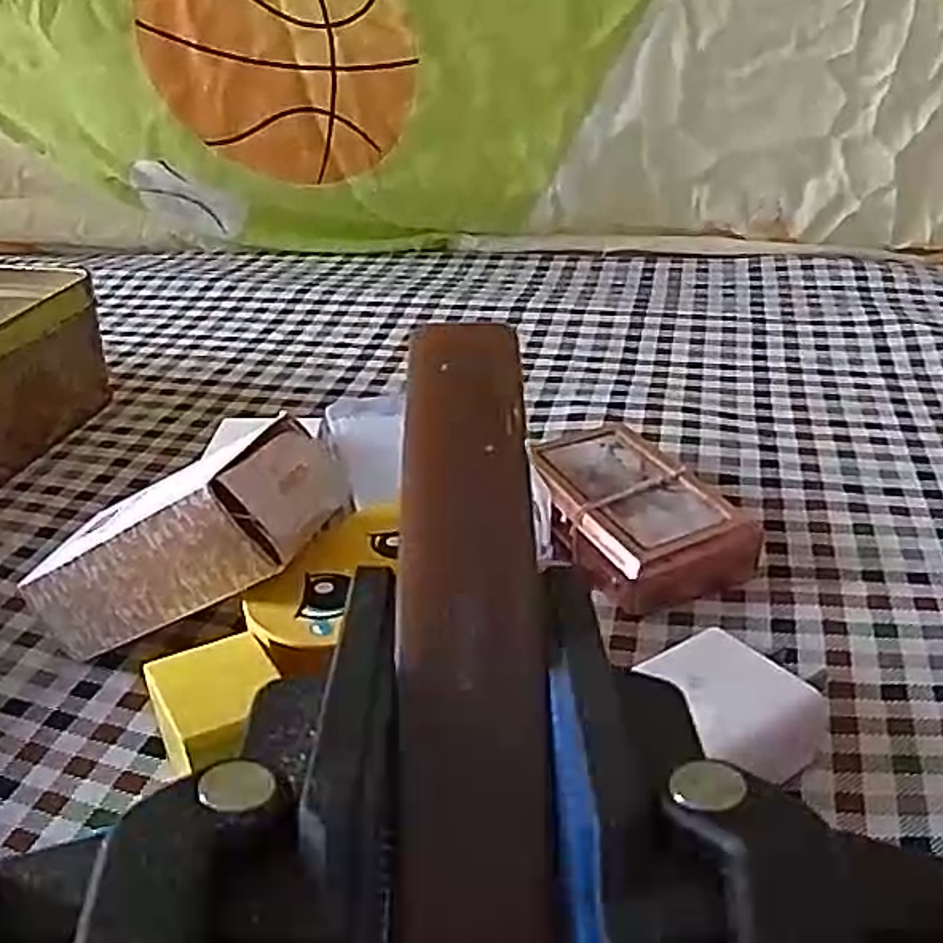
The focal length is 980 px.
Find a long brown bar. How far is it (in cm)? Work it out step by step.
Location: (471, 682)
Edge pixels: (397, 693), (546, 689)
Span in the image = √((546 - 397)² + (693 - 689)²) = 149 px
Physical span ≈ 1.5 cm
Distance = focal length × physical span / span in the image = 980 × 1.5 / 149 = 9.9 cm
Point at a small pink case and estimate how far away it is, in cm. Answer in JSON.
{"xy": [647, 506], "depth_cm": 26.1}
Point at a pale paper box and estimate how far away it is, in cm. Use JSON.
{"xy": [166, 546], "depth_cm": 20.0}
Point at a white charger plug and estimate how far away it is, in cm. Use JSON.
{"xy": [742, 706], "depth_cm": 17.8}
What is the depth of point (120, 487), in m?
0.313
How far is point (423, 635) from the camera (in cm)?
10.1
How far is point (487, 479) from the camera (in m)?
0.119
